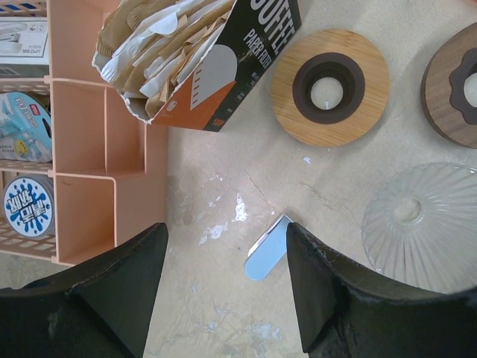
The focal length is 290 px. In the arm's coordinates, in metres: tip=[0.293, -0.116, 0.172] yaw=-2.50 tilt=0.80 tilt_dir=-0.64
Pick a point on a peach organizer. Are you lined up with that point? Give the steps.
Peach organizer: at (108, 169)
Going straight down, the gripper lands at: (275, 194)
Offset right in the image ≈ -0.145 m
Offset up in the image ≈ 0.026 m
Image right, in the arm's axes = (cos(yaw), sin(yaw)) = (cos(-2.50), sin(-2.50)) = (-0.801, -0.598)
Image up, in the arm's axes = (-sin(yaw), cos(yaw)) = (0.598, -0.801)
Move = offset right × image right + offset up × image up = -0.145 × (-0.801, -0.598) + 0.026 × (0.598, -0.801) = (0.132, 0.066) m
Target = tip + move = (0.293, -0.116) + (0.132, 0.066) = (0.425, -0.050) m
Distance to move = √(0.132² + 0.066²) = 0.148 m
Lined up (within 0.02 m)? 0.148 ≥ 0.02, so no
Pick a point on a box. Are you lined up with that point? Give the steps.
Box: at (24, 35)
Going straight down, the gripper lands at: (275, 194)
Offset right in the image ≈ -0.246 m
Offset up in the image ≈ 0.161 m
Image right, in the arm's axes = (cos(yaw), sin(yaw)) = (cos(-2.50), sin(-2.50)) = (-0.801, -0.598)
Image up, in the arm's axes = (-sin(yaw), cos(yaw)) = (0.598, -0.801)
Move = offset right × image right + offset up × image up = -0.246 × (-0.801, -0.598) + 0.161 × (0.598, -0.801) = (0.293, 0.018) m
Target = tip + move = (0.293, -0.116) + (0.293, 0.018) = (0.586, -0.098) m
Distance to move = √(0.293² + 0.018²) = 0.294 m
Lined up (within 0.02 m)? 0.294 ≥ 0.02, so no
